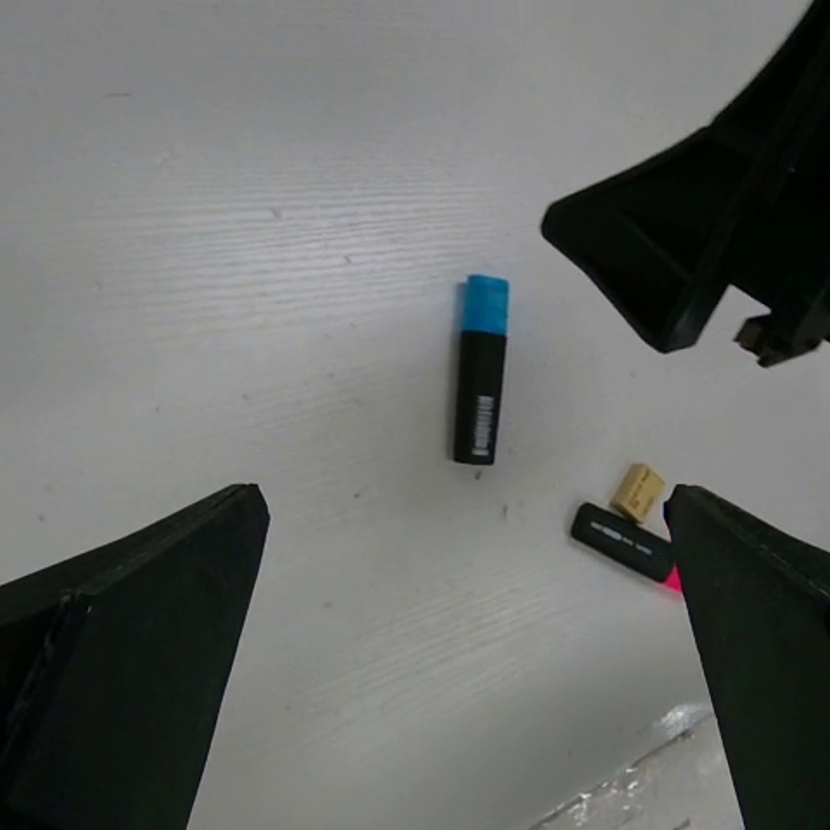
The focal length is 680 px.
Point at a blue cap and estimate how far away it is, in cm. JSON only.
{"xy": [485, 293], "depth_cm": 37.3}
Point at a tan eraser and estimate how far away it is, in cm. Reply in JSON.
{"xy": [638, 491], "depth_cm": 42.3}
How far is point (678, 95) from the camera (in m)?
0.475
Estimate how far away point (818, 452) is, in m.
0.528
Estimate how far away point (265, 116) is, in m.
0.334
